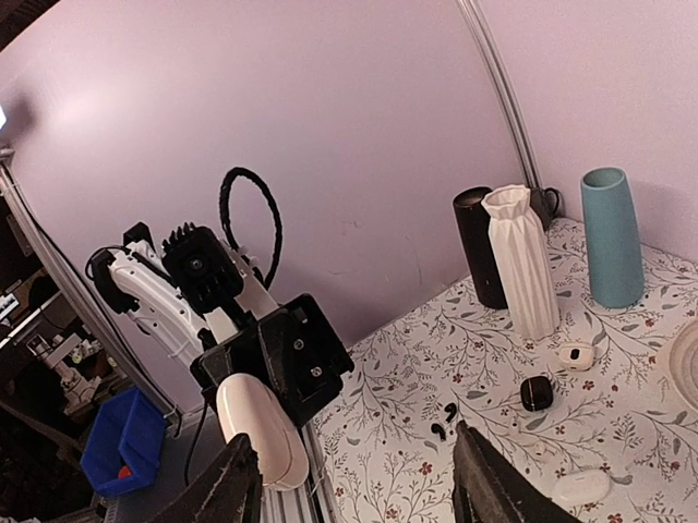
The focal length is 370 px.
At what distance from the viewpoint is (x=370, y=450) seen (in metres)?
0.506

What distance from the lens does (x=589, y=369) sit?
435 millimetres

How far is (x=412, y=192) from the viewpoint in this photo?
0.772 meters

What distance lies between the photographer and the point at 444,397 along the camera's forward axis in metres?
0.533

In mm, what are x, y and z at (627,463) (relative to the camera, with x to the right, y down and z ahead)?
(317, 233, 297)

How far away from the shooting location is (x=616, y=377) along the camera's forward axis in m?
0.399

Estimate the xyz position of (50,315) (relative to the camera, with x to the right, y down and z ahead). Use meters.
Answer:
(-0.703, 0.132, 0.671)

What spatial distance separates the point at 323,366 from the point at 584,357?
15.94 inches

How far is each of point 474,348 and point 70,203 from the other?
81.2 cm

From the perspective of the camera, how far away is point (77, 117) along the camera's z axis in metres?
0.549

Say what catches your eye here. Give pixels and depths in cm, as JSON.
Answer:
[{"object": "case", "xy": [263, 430], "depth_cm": 13.1}]

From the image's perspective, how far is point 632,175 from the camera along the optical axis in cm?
53.0

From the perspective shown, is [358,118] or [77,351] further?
[77,351]

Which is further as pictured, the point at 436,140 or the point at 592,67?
the point at 436,140

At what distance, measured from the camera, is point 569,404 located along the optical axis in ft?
1.341

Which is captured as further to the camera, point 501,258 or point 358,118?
point 358,118

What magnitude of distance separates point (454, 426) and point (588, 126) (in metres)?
0.582

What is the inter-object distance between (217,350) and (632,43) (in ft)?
2.173
